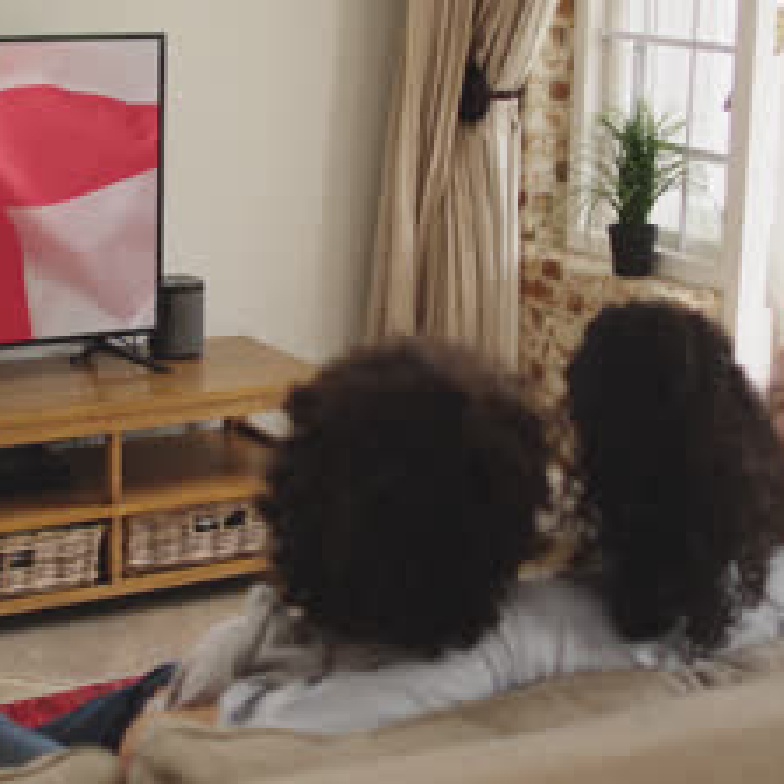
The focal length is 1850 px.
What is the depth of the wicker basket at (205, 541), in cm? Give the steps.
Endpoints: (124, 547), (266, 527)
Actual span ≈ 32.9 cm
Span in the image = √((266 - 124)² + (547 - 527)²) = 143 px
Depth = focal length × actual span / span in the image = 1850 × 32.9 / 143 = 425.6 cm
